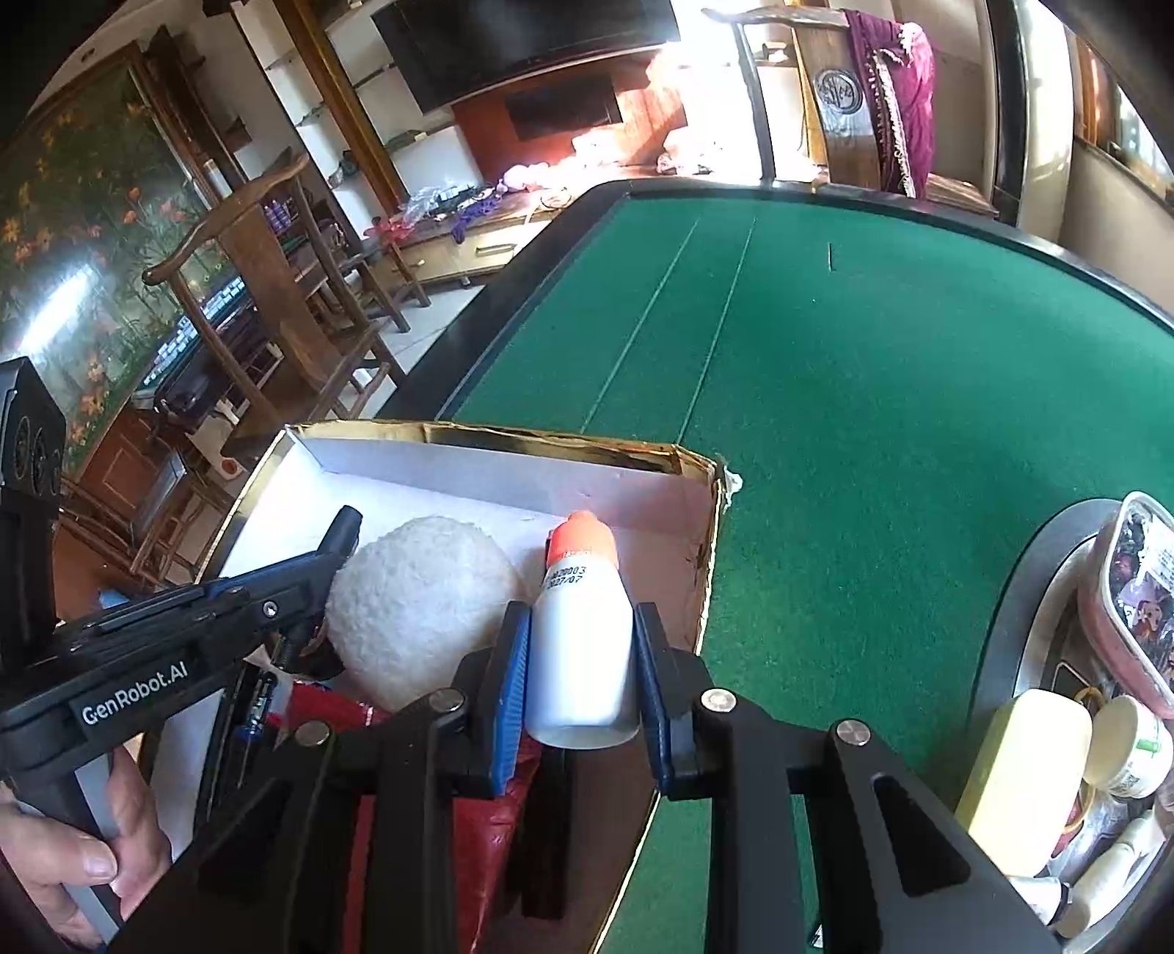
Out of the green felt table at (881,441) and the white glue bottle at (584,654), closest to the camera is the white glue bottle.
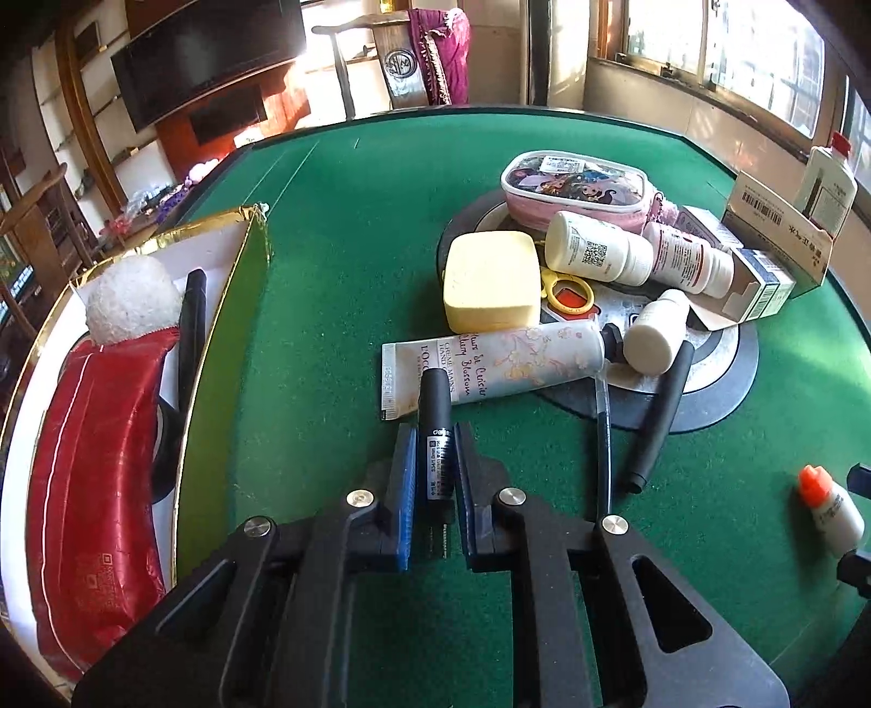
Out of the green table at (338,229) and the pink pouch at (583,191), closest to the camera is the pink pouch.
